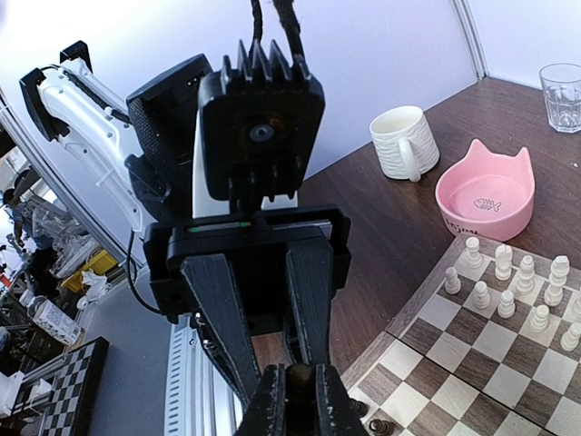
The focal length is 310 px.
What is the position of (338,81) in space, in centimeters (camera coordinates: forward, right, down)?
(59.8, 9.0, -27.9)

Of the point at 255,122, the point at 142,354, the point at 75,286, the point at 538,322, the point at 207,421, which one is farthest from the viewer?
the point at 75,286

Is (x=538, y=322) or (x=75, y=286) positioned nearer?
(x=538, y=322)

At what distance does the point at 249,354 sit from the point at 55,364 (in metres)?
0.757

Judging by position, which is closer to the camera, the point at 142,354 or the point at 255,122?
the point at 255,122

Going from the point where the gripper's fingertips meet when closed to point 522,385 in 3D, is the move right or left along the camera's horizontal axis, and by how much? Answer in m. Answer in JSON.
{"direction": "right", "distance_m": 0.171}

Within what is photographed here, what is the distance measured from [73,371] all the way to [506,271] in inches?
28.74

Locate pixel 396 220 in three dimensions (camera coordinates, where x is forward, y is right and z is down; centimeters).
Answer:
(41.4, 14.1, 0.7)

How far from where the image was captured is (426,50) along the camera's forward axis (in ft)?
1.965

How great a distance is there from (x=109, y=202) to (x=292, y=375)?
0.687m

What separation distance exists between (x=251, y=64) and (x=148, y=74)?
1.823ft

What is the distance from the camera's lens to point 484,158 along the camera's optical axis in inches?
13.89

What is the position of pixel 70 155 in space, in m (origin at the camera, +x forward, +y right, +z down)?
(0.551, -0.499, -0.132)

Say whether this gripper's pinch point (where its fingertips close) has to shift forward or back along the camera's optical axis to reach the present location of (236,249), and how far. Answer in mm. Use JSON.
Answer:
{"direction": "forward", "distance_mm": 34}

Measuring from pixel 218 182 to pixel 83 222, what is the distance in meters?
0.690

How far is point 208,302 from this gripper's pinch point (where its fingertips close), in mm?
44

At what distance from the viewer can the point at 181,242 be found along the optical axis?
0.416 ft

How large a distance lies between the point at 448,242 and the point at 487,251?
66mm

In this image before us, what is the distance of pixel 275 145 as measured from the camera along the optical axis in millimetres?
97

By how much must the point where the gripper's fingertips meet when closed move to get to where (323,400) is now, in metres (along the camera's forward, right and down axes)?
(-0.022, 0.006, -0.007)

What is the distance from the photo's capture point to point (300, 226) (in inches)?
5.61

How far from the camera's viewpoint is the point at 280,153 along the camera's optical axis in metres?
0.101

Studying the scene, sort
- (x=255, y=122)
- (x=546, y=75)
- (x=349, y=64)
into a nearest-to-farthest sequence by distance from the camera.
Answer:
(x=255, y=122)
(x=546, y=75)
(x=349, y=64)

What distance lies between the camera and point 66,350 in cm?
59.6

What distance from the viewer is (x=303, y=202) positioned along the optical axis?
1.871 feet

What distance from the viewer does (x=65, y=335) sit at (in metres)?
0.555

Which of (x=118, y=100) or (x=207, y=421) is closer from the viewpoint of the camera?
(x=118, y=100)
